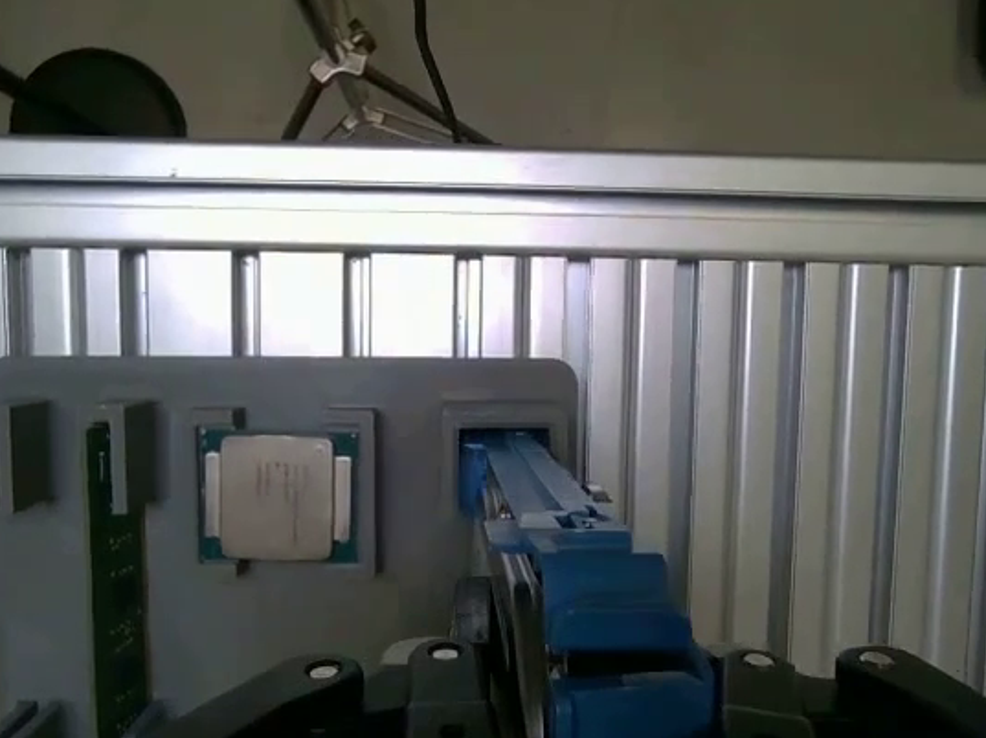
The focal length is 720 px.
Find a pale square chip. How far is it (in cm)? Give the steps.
Position in the image: (276, 478)
Opposite edges: (276, 436), (276, 559)
Size in pixels = 559 - 436 = 123 px
True size: about 4.2 cm
Depth = focal length * true size / size in pixels = 720 * 4.2 / 123 = 24.6 cm
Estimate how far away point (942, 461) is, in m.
0.273
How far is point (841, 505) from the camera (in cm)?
27.2
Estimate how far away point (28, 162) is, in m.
0.250
